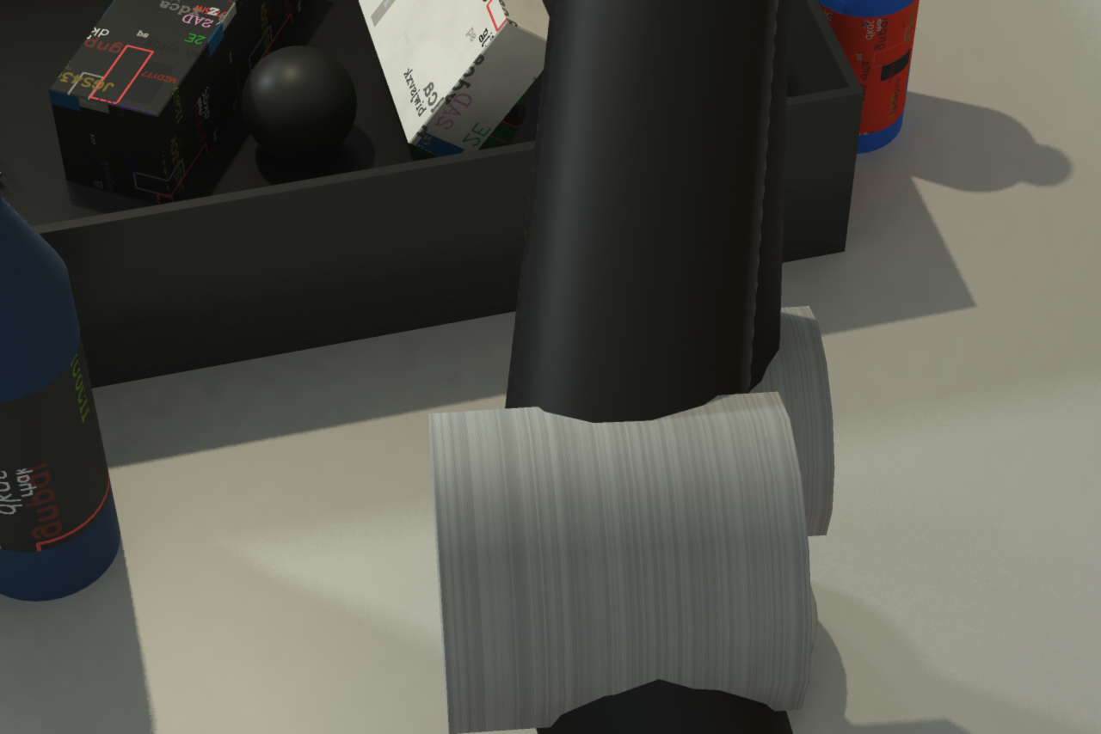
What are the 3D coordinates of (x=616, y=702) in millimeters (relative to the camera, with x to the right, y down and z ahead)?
(20, 104, 780)

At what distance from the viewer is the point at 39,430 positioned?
1.178 metres

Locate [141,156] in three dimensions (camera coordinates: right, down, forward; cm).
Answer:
(-23.2, -11.9, 143.1)

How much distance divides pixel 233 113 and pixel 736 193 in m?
0.722

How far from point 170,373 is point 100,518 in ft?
0.452

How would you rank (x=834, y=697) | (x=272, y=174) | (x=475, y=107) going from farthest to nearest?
(x=272, y=174) → (x=475, y=107) → (x=834, y=697)

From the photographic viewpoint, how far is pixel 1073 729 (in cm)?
121.5

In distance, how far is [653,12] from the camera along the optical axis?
0.849m

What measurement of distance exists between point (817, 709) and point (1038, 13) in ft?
1.809

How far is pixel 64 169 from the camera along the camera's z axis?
4.797ft

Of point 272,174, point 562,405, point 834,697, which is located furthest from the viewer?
point 272,174

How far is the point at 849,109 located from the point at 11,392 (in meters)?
0.476

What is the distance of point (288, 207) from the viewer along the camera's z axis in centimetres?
130.3

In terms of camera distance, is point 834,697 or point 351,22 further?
point 351,22

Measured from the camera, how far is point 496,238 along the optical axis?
135.7 centimetres

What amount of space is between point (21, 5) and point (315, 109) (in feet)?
0.836

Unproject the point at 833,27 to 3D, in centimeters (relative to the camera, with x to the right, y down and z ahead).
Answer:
(16.0, -19.2, 142.3)

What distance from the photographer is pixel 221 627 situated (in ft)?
4.121

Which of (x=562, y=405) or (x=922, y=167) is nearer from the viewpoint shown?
(x=562, y=405)

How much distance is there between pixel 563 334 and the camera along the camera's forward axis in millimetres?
810

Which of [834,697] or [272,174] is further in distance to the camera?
[272,174]

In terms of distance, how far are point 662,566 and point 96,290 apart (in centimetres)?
61.9

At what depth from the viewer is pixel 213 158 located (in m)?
1.482
